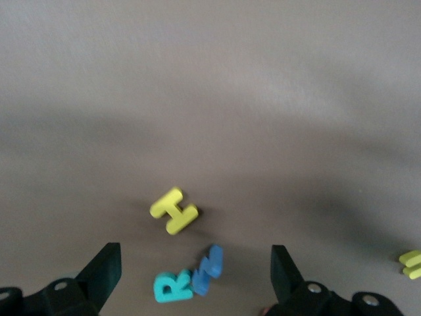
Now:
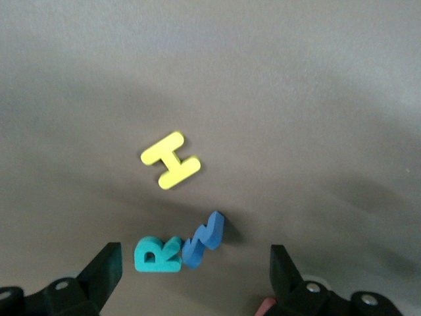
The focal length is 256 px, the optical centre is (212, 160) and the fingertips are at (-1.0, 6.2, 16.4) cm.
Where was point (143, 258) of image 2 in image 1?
[161, 290]
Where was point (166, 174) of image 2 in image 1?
[171, 222]
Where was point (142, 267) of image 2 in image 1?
[161, 298]
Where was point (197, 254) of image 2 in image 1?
[205, 283]
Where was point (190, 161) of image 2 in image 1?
[189, 209]
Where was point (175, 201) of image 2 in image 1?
[182, 243]
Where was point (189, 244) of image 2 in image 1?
[196, 274]
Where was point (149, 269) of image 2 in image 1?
[167, 299]
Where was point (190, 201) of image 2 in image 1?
[193, 240]
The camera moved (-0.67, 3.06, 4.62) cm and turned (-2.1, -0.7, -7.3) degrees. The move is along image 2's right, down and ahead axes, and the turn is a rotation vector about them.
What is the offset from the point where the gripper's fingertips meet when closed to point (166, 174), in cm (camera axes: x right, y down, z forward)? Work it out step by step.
In image 1: (171, 222)
Lens distortion: small
Without the rotation = (171, 222) rotated by (2.1, 0.7, 7.3) degrees = (168, 207)
Disparity in y = 207 - 174 = 33 px
Pixels from centre = 207 - 160 = 47 px
Depth = (focal length × move down - pixels from centre × move ahead) / disparity = (256 × 3.06 - 47 × 4.62) / 33 = (783.36 - 217.14) / 33 = 566.22 / 33 = 17.2 cm
Right of the camera = (x - centre x) × depth / focal length = (166 - 212) × 17.2 / 256 = -3.1 cm
Down from the camera = (y - centre y) × depth / focal length = (174 - 160) × 17.2 / 256 = 0.9 cm
From the fingertips = (right, down, depth) - fingertips = (-3.1, 0.9, 17.2) - (-1.0, 6.2, 16.4) = (-2.1, -5.3, 0.8) cm
Between the fingers? no
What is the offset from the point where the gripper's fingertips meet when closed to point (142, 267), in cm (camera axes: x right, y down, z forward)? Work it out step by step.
In image 1: (161, 298)
Lens distortion: small
Without the rotation = (161, 298) rotated by (2.1, 0.7, 7.3) degrees = (149, 279)
Disparity in y = 279 - 267 = 12 px
Pixels from centre = 279 - 160 = 119 px
Depth = (focal length × move down - pixels from centre × move ahead) / disparity = (256 × 3.06 - 119 × 4.62) / 12 = (783.36 - 549.78) / 12 = 233.58 / 12 = 19.5 cm
Right of the camera = (x - centre x) × depth / focal length = (142 - 212) × 19.5 / 256 = -5.3 cm
Down from the camera = (y - centre y) × depth / focal length = (267 - 160) × 19.5 / 256 = 8.2 cm
From the fingertips = (right, down, depth) - fingertips = (-5.3, 8.2, 19.5) - (-1.0, 6.2, 16.4) = (-4.3, 2.0, 3.1) cm
Between the fingers? no
